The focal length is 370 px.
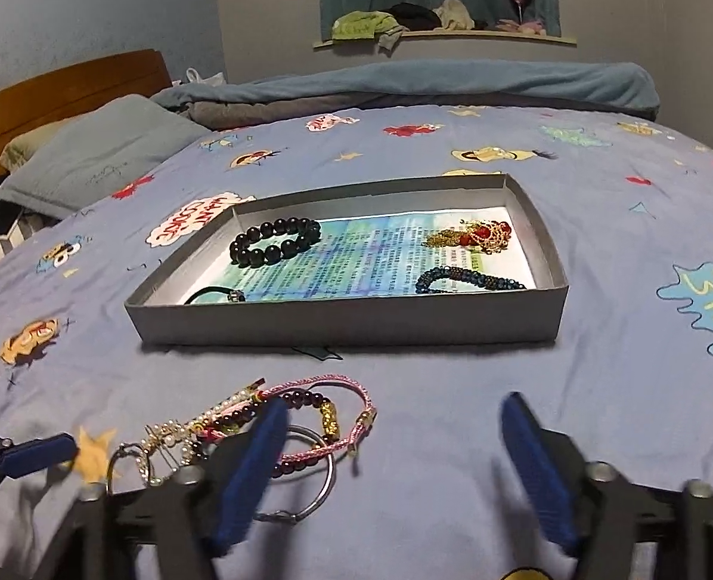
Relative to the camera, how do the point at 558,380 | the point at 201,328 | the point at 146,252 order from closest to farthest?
the point at 558,380, the point at 201,328, the point at 146,252

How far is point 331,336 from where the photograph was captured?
205mm

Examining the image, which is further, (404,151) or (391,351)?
(404,151)

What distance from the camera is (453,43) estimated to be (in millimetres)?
1803

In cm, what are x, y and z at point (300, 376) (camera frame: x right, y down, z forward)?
(-3.1, 4.7, 19.6)

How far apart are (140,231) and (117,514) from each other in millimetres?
522

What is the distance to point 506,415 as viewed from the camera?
10.0 centimetres

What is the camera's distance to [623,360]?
154 millimetres

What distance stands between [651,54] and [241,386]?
2.717 m

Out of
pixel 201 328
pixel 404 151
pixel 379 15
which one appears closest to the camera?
pixel 201 328

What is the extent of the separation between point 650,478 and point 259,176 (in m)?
0.627

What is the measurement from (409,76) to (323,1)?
141.2 cm

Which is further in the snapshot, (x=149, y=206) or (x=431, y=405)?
(x=149, y=206)

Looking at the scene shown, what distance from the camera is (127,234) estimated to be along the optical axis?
0.486 m

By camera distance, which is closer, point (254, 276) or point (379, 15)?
point (254, 276)

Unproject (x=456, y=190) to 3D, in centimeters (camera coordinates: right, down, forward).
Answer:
(9.4, -9.5, 33.1)

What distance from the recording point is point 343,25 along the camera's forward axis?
72.41 inches

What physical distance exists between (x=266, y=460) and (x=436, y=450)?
0.079 meters

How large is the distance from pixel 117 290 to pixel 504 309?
0.381 meters

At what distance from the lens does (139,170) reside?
0.826 meters

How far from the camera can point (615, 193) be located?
1.096 feet

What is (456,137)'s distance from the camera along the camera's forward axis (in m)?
0.624

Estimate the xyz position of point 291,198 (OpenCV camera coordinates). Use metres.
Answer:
(-0.069, -0.095, 0.371)
